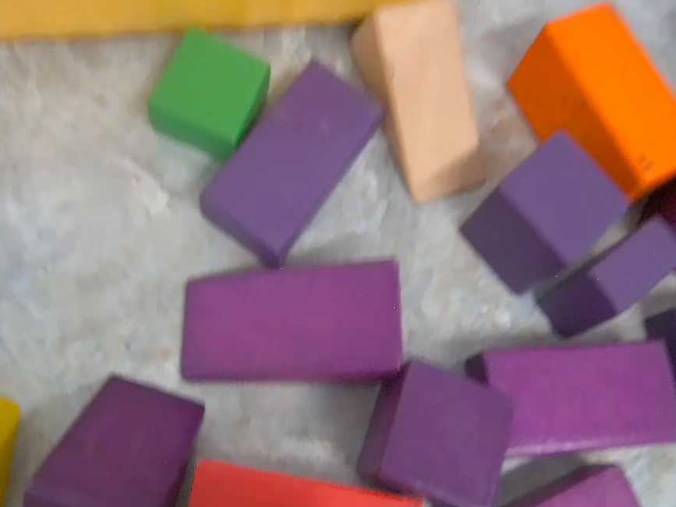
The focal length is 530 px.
Verify: width of the purple bar at pixel (291, 324) > 10 millimetres?
a) No
b) Yes
b
Which is the more faraway one, the purple bar at pixel (291, 324) or the purple brick at pixel (104, 487)?
a) the purple bar
b) the purple brick
a
The purple bar at pixel (291, 324), length end to end?
a) 34 millimetres
b) 62 millimetres
b
